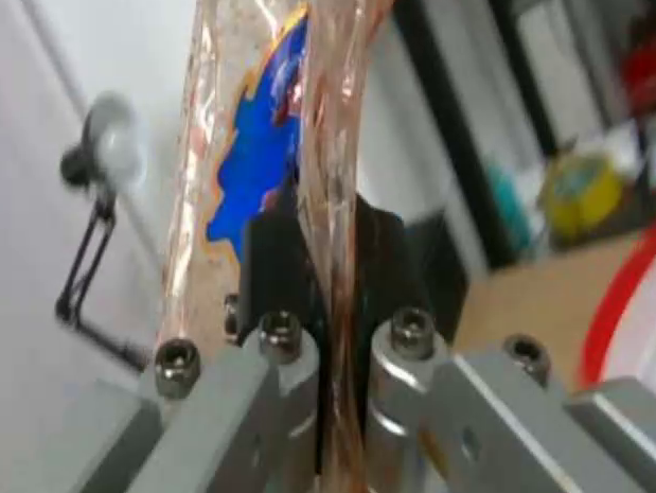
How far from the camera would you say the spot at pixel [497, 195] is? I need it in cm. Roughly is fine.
95 cm, roughly.
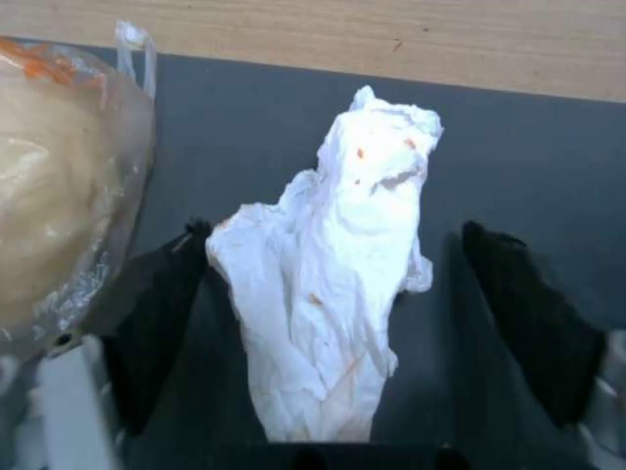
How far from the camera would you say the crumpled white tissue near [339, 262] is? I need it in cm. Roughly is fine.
8 cm, roughly.
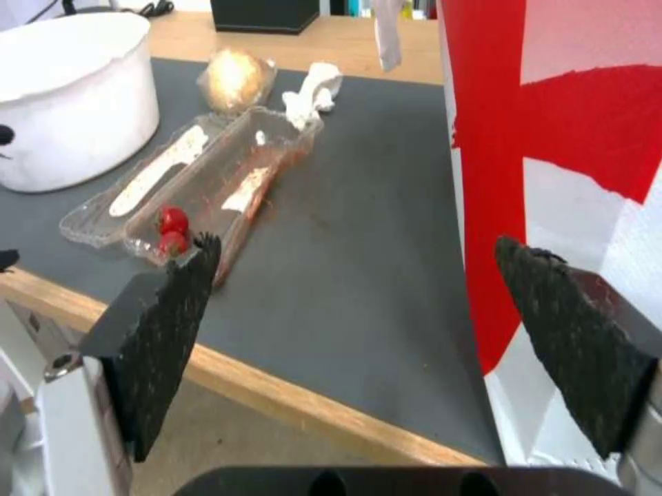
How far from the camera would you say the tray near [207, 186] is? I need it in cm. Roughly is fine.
34 cm, roughly.
